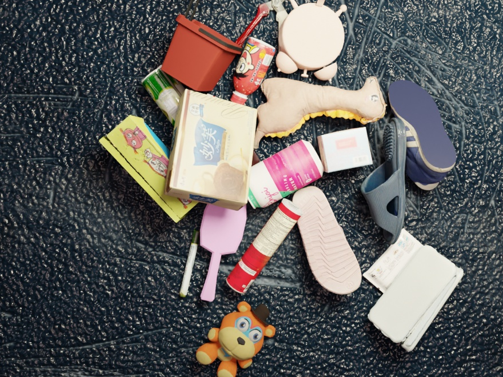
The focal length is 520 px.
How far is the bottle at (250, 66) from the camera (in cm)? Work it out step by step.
Edge pixels: (262, 40), (236, 103)
Physical size across the line of sight ≈ 14.1 cm
Size in pixels = sqrt((262 - 236)^2 + (103 - 40)^2) = 68 px
Depth = focal length * physical size / size in pixels = 520 * 14.1 / 68 = 107.8 cm
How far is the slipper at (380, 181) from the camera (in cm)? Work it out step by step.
Edge pixels: (390, 118), (388, 243)
Physical size across the line of sight ≈ 25.7 cm
Size in pixels = sqrt((390 - 388)^2 + (243 - 118)^2) = 125 px
Depth = focal length * physical size / size in pixels = 520 * 25.7 / 125 = 106.9 cm
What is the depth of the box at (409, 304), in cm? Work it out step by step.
Edge pixels: (446, 257), (386, 336)
Physical size across the line of sight ≈ 21.1 cm
Size in pixels = sqrt((446 - 386)^2 + (336 - 257)^2) = 99 px
Depth = focal length * physical size / size in pixels = 520 * 21.1 / 99 = 110.8 cm
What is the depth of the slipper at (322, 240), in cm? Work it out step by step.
Edge pixels: (298, 190), (349, 294)
Physical size across the line of sight ≈ 24.5 cm
Size in pixels = sqrt((349 - 298)^2 + (294 - 190)^2) = 116 px
Depth = focal length * physical size / size in pixels = 520 * 24.5 / 116 = 109.8 cm
